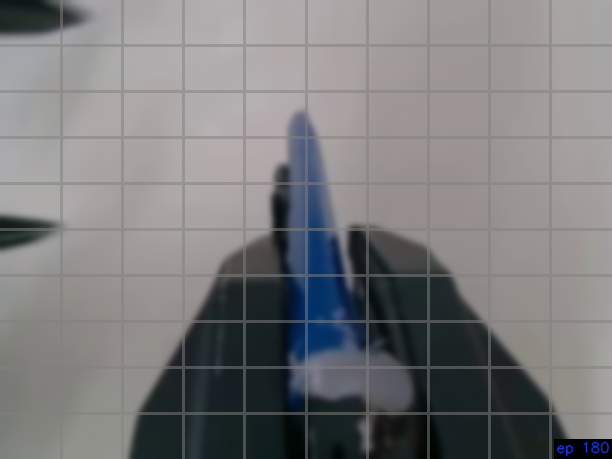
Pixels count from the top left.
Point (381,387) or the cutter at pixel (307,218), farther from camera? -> the cutter at pixel (307,218)
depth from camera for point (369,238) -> approximately 86 mm
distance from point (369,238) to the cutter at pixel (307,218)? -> approximately 8 mm
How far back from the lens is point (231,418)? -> approximately 61 mm
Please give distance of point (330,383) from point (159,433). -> approximately 16 mm
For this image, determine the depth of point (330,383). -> approximately 62 mm
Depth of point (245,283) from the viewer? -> approximately 74 mm
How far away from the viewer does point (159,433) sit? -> approximately 61 mm
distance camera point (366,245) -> approximately 86 mm
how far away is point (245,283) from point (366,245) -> approximately 19 mm
